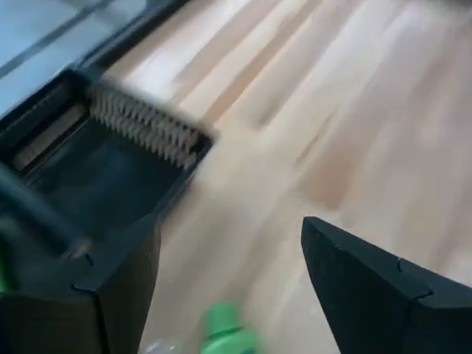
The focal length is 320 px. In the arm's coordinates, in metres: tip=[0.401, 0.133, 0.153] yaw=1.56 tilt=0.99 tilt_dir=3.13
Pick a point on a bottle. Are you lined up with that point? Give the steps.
Bottle: at (230, 339)
Going straight down, the gripper lands at: (219, 318)
Gap right in the image ≈ 0.007 m
Gap up in the image ≈ -0.012 m
Image right, in the arm's axes = (cos(yaw), sin(yaw)) = (cos(1.56), sin(1.56)) = (0.011, 1.000)
Image up, in the arm's axes = (-sin(yaw), cos(yaw)) = (-1.000, 0.011)
Move = gap right × image right + gap up × image up = 0.007 × (0.011, 1.000) + (-0.012) × (-1.000, 0.011) = (0.012, 0.007) m
New position = tip + move = (0.401, 0.133) + (0.012, 0.007) = (0.413, 0.140) m
Length of the move = √(0.012² + 0.007²) = 0.014 m
Lined up (within 0.02 m)? 0.014 < 0.02, so yes
